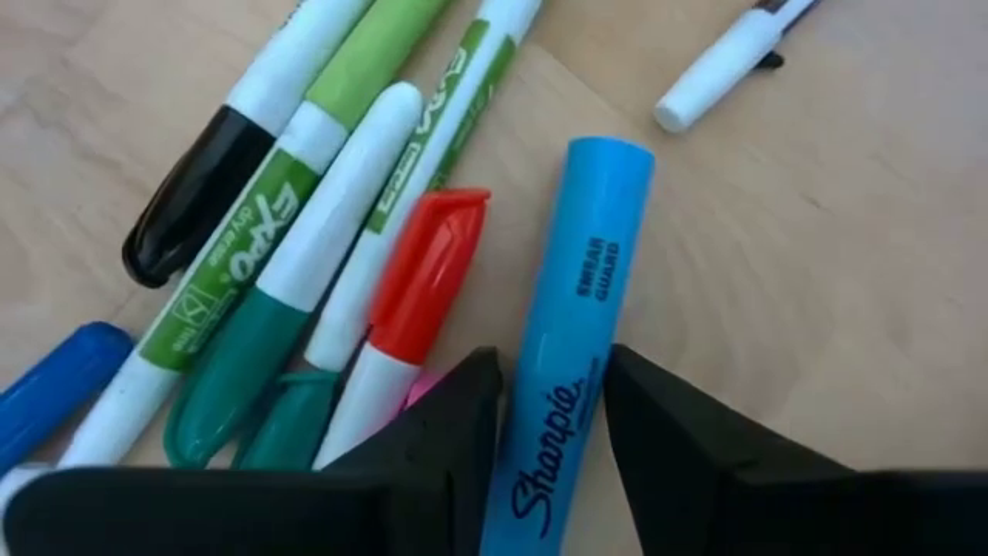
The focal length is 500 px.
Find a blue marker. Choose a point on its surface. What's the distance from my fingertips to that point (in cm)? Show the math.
Where the fingertips would meet: pixel (545, 366), depth ≈ 10.9 cm
Blue marker: pixel (602, 200), depth ≈ 9.4 cm
Ahead = object depth - fingertip depth = 9.4 - 10.9 = -1.5 cm
Right of the fingertips ≈ 0.9 cm
Down from the fingertips ≈ -3.4 cm
Distance = √(ahead² + right² + down²) = √((-1.5)² + 0.9² + (-3.4)²) = 3.8 cm
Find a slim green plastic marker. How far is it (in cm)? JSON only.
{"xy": [235, 368], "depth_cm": 9.4}
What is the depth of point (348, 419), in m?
0.096
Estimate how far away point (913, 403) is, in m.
0.109
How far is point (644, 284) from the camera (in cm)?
10.6
